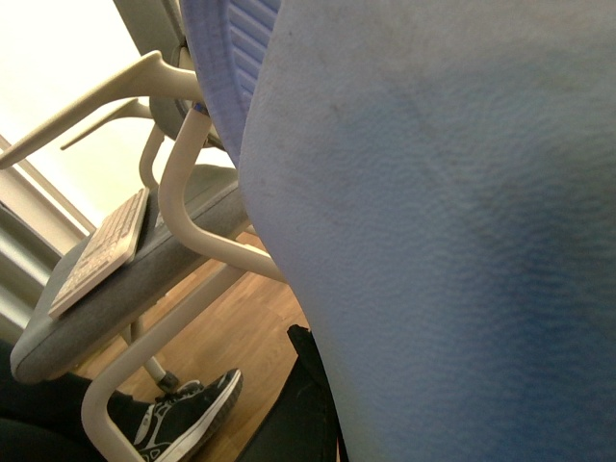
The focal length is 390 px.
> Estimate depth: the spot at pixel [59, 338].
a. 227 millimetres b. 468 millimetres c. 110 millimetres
b
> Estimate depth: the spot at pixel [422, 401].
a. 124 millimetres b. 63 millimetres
b
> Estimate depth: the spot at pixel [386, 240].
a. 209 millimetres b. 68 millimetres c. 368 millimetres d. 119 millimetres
b
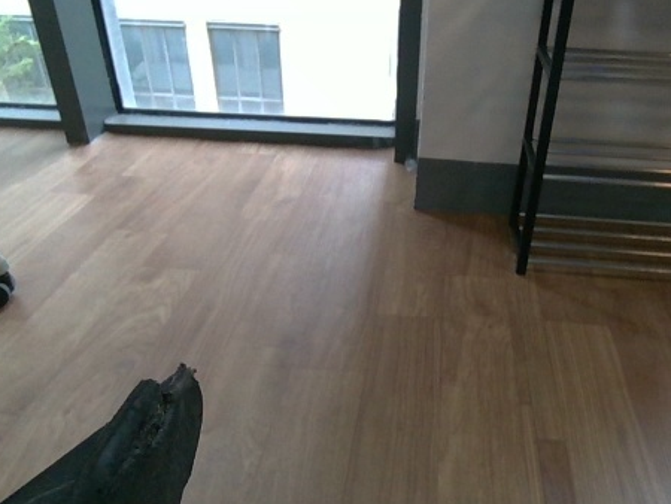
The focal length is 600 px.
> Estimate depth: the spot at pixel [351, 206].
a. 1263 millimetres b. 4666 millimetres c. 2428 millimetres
a
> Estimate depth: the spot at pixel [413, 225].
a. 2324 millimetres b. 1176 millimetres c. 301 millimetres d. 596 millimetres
b
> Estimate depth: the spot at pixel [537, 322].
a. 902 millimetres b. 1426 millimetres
a
